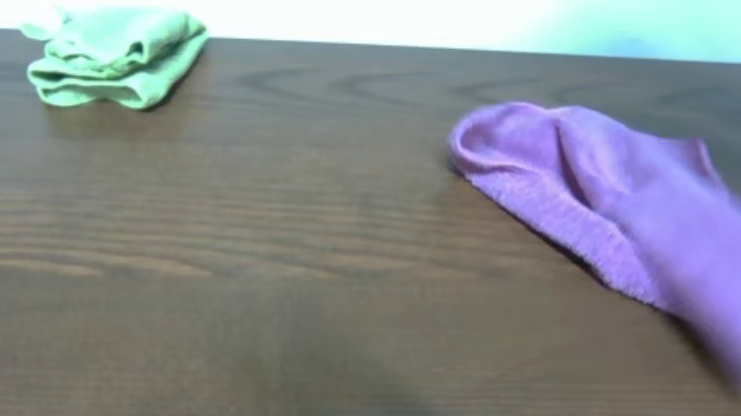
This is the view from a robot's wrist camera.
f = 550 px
Could you tell me whether the cloth located at (123,51) would fit into a gap 50 mm wide? Yes or no?
Answer: no
How far into the scene is the cloth located at (123,51), counting from the camera (mm)?
Answer: 429 mm or so.
